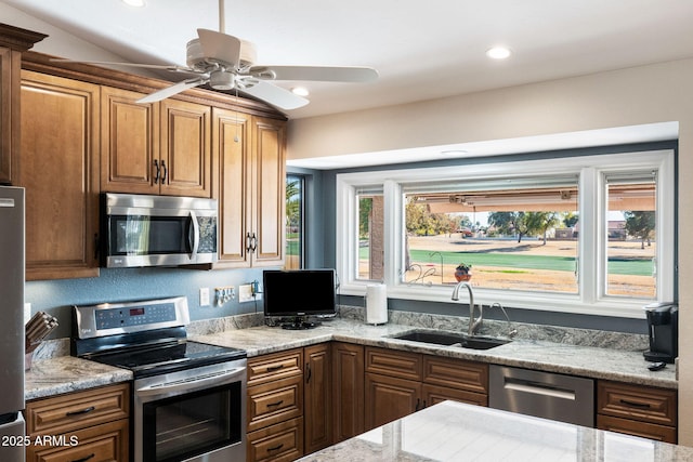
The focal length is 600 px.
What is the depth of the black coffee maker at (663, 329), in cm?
310.2
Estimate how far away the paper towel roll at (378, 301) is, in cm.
432.6
